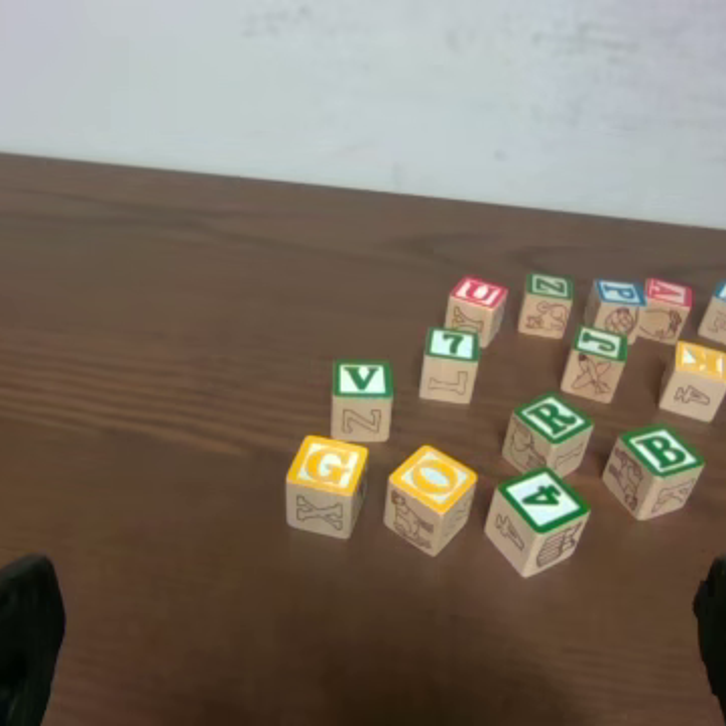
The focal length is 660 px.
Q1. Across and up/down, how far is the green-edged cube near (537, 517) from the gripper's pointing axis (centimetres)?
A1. Right: 6.8 cm, then down: 10.5 cm.

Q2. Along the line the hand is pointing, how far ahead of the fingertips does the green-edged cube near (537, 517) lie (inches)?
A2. 5.7 in.

